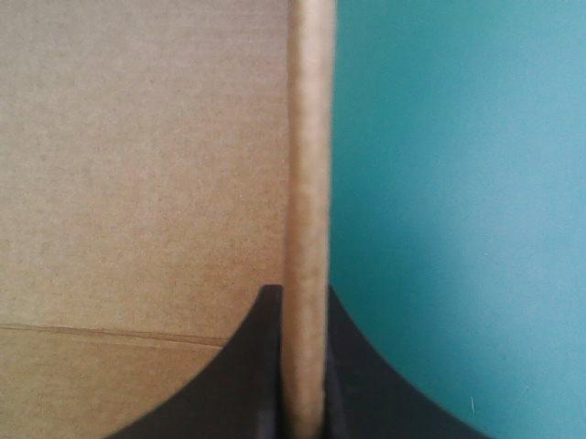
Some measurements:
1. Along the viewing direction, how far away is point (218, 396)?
The photo places point (218, 396) at a depth of 2.8 inches.
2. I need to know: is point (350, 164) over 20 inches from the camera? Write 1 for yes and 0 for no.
0
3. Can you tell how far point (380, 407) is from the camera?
Along the camera's viewing axis, point (380, 407) is 2.7 inches out.
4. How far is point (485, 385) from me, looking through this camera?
The distance between the lens and point (485, 385) is 11.8 inches.
